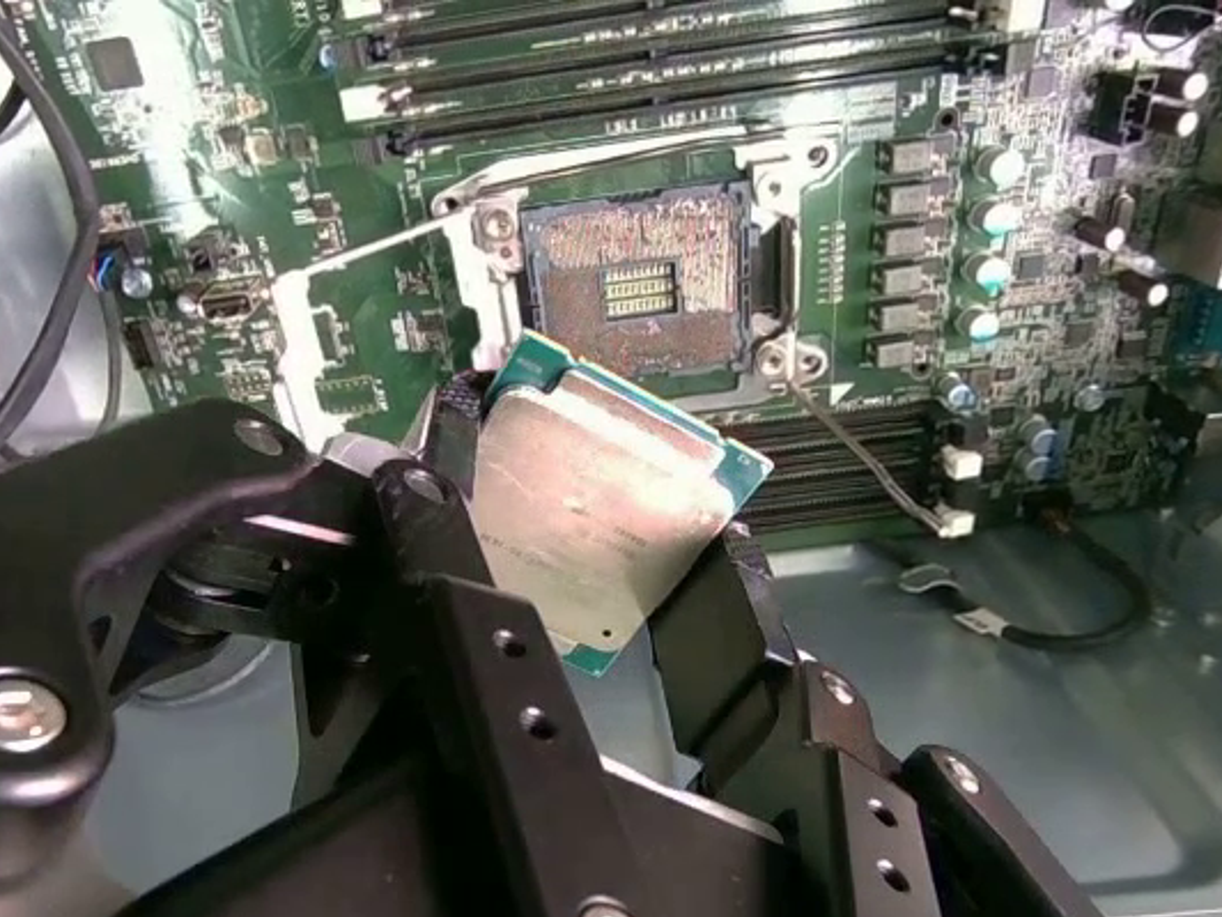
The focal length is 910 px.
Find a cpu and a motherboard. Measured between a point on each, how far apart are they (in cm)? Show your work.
Cpu: pixel (607, 520), depth ≈ 14.9 cm
Motherboard: pixel (253, 141), depth ≈ 22.5 cm
Offset in the image plane ≈ 12.6 cm
Depth offset = 22.5 − 14.9 = 7.6 cm
Distance = √(offset in the image plane² + depth offset²) = √(12.6² + 7.6²) = 14.7 cm
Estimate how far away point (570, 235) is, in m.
0.235
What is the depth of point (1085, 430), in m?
0.269
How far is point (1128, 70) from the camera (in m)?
0.216
